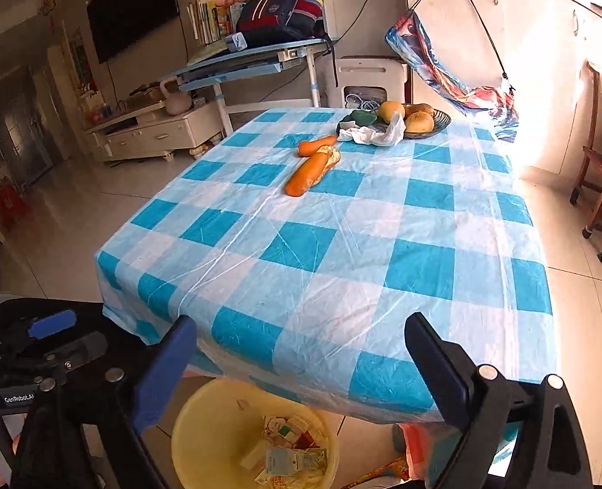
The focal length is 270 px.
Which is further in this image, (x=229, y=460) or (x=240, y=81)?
(x=240, y=81)

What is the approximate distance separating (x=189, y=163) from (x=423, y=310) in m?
1.700

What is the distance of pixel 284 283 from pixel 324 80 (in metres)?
1.238

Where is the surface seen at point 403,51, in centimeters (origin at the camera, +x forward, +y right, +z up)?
(80.2, 40.1, 75.4)

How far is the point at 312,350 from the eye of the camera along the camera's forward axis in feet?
0.559

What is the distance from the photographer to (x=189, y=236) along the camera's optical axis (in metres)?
0.286

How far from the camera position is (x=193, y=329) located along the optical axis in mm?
104

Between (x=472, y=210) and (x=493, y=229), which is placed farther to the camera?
(x=472, y=210)

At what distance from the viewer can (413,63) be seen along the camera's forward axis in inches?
32.34

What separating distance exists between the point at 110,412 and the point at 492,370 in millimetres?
111

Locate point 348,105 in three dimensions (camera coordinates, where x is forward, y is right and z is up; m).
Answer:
(1.141, 0.225, 0.653)

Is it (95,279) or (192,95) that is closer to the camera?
(95,279)

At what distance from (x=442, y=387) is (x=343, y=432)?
525 mm

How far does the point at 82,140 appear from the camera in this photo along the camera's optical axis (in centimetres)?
271.3

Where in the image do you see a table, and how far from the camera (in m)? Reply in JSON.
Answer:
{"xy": [345, 231], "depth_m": 0.256}

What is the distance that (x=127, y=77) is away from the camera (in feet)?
5.660

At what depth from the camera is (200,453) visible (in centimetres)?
29.7

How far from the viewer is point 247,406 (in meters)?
0.401
